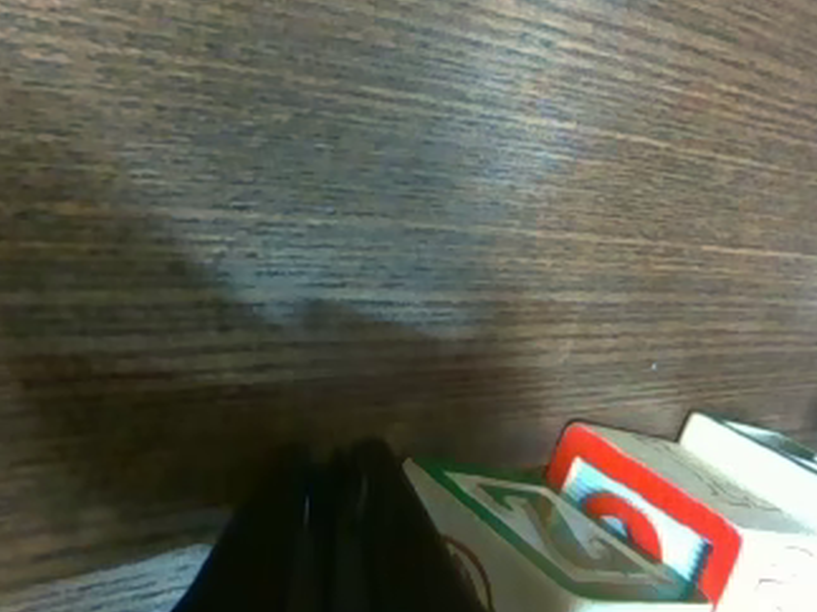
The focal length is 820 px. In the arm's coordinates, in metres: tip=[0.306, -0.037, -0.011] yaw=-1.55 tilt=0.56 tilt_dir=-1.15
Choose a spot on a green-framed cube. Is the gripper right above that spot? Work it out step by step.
Green-framed cube: at (540, 550)
Spot straight below the gripper: (308, 460)
Error right in the picture ≈ 0.020 m
Error up in the picture ≈ -0.006 m
Picture right, in the arm's axes = (cos(yaw), sin(yaw)) = (cos(-1.55), sin(-1.55)) = (0.021, -1.000)
Picture up, in the arm's axes = (-sin(yaw), cos(yaw)) = (1.000, 0.021)
Move = error right × picture right + error up × picture up = 0.020 × (0.021, -1.000) + (-0.006) × (1.000, 0.021) = (-0.006, -0.020) m
New position = tip + move = (0.306, -0.037) + (-0.006, -0.020) = (0.300, -0.057) m
Distance to move = √((-0.006)² + (-0.020)²) = 0.021 m
Lined up (within 0.02 m)? 0.021 ≥ 0.02, so no
